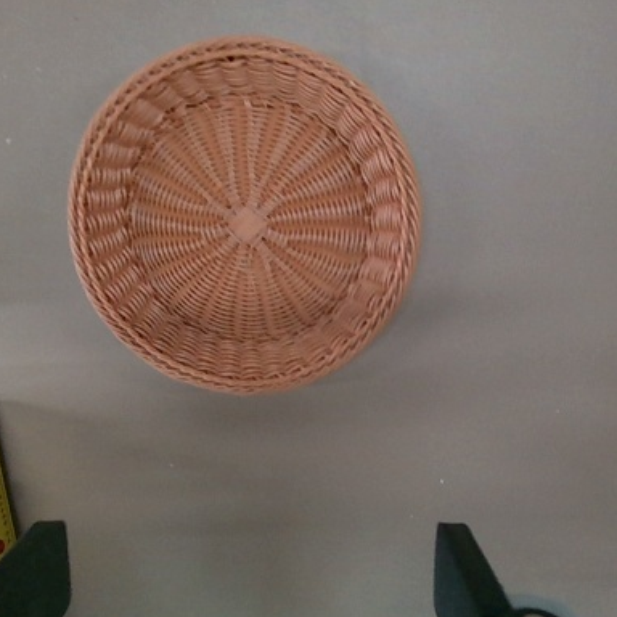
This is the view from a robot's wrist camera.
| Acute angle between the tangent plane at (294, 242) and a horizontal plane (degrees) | 1 |
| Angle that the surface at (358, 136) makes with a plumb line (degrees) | 40 |
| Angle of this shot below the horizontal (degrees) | 78 |
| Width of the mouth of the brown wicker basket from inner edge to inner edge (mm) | 276 |
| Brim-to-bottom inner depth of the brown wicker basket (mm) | 45 |
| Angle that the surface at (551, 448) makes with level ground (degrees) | 0 |
